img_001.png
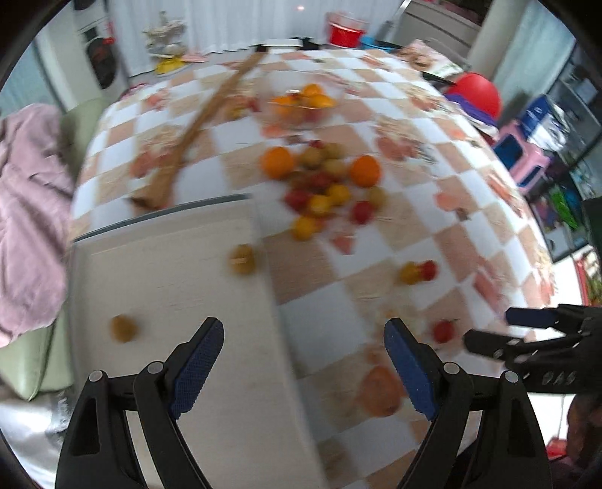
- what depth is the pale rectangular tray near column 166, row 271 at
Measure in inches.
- 7.6 inches
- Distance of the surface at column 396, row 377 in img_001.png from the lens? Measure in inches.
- 7.3 inches
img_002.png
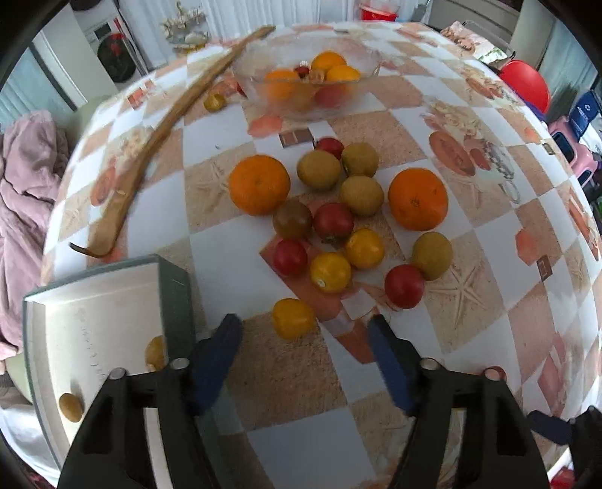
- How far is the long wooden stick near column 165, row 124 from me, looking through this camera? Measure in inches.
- 7.1 inches
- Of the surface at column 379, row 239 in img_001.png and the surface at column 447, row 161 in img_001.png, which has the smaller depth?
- the surface at column 379, row 239 in img_001.png
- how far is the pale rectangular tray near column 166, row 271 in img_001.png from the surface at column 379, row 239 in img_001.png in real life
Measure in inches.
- 8.5 inches
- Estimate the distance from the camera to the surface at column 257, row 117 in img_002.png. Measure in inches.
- 7.1 inches
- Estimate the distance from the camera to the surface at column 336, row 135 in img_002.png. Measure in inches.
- 6.5 inches
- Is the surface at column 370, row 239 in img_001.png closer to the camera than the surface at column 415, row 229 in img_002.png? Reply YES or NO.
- NO
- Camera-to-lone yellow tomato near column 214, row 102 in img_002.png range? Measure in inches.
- 6.8 inches
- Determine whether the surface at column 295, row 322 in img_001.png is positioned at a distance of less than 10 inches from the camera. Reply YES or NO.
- YES
